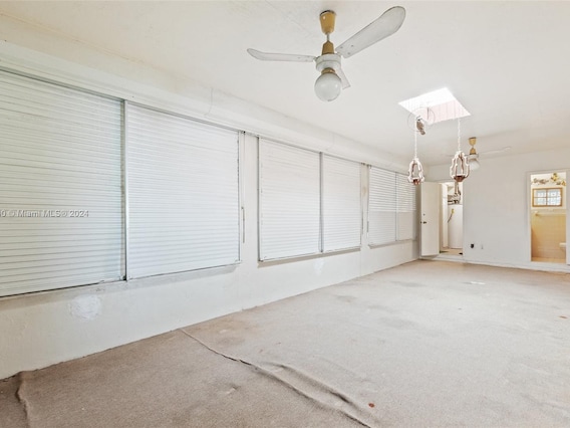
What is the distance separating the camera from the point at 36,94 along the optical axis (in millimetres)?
2167

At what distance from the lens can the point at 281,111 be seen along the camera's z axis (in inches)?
148

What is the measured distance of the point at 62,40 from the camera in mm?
2203

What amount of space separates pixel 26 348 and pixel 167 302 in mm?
1078

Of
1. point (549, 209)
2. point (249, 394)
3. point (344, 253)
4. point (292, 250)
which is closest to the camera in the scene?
point (249, 394)

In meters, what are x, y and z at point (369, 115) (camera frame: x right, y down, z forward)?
(1.19, -1.39, 3.92)

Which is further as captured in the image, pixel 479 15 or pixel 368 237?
pixel 368 237

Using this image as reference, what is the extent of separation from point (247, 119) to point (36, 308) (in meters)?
2.74

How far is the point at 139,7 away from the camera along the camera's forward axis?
1904 mm

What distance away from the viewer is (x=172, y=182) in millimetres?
2869

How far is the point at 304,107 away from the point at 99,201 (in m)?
2.58

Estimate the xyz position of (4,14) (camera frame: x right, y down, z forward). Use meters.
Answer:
(-2.02, -1.43, 1.96)

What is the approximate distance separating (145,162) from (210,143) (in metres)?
0.78

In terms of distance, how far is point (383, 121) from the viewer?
4179 millimetres

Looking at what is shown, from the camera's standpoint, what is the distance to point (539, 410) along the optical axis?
66.1 inches

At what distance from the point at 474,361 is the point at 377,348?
729 mm

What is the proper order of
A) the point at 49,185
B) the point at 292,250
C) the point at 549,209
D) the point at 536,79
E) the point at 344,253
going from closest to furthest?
the point at 49,185, the point at 536,79, the point at 292,250, the point at 344,253, the point at 549,209

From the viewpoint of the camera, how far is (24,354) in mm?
2095

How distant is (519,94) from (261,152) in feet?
10.2

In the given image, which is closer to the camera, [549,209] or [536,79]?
[536,79]

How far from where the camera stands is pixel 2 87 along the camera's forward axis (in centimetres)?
203

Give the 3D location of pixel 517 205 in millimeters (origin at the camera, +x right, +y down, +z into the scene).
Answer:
(5218, -193, 6318)

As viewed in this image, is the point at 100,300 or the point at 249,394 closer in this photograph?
the point at 249,394
